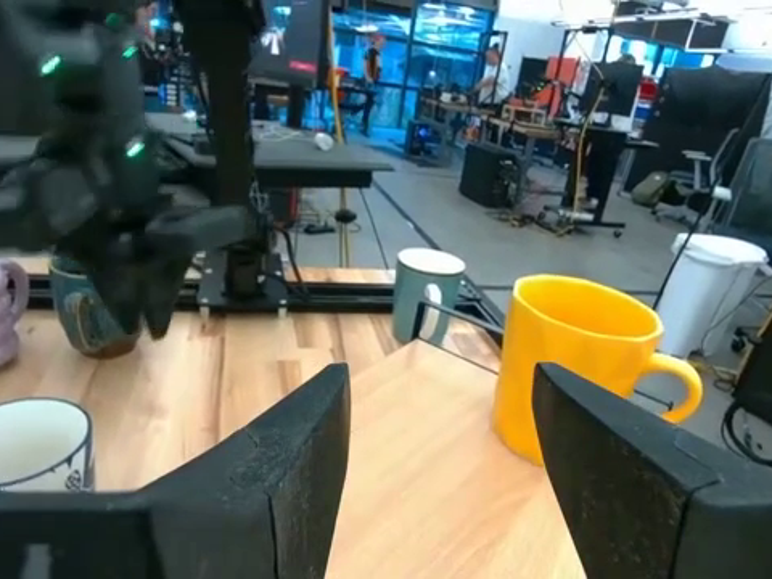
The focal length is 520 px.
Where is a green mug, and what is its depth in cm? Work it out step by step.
Location: (97, 336)
Opposite edges: (50, 278), (121, 353)
Size in pixels = √((121 − 50)² + (353 − 278)²) = 103 px
Real size ≈ 11.2 cm
Depth = focal length × real size ÷ size in pixels = 520 × 11.2 ÷ 103 = 56.5 cm
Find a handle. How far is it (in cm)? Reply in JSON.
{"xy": [668, 364], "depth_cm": 29.2}
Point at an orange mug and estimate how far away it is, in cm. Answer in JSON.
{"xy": [607, 320], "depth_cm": 33.6}
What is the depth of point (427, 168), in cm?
613.8
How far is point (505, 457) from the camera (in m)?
0.33
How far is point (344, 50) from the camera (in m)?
5.42
